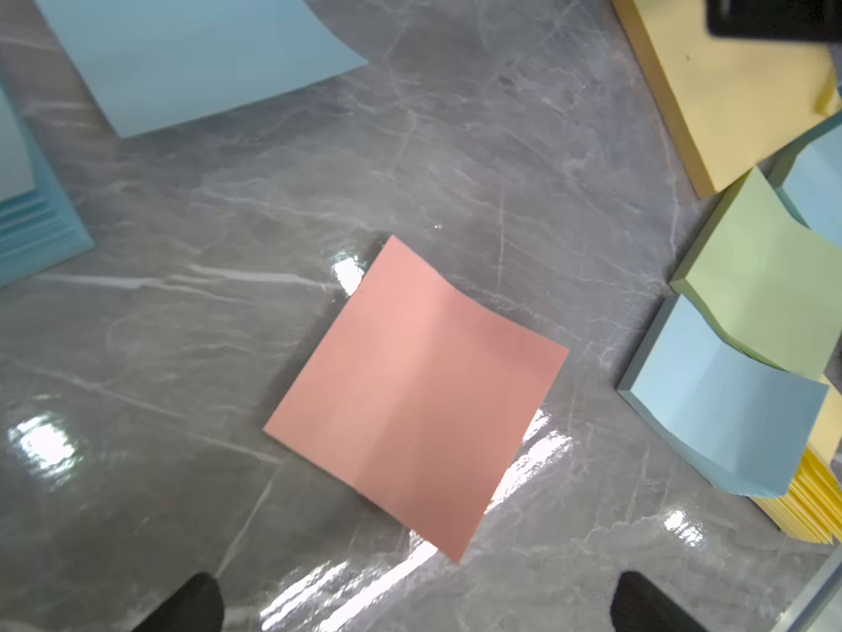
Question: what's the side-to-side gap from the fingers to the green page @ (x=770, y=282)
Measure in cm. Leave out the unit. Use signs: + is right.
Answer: 17.2

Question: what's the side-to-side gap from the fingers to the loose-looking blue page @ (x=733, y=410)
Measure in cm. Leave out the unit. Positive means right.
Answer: 14.2

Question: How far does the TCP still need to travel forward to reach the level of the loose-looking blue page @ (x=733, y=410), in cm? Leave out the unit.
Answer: 9.4

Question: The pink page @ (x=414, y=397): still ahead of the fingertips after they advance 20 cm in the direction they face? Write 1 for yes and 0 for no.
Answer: 0

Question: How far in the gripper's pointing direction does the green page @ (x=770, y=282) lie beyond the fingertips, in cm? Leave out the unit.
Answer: 13.4

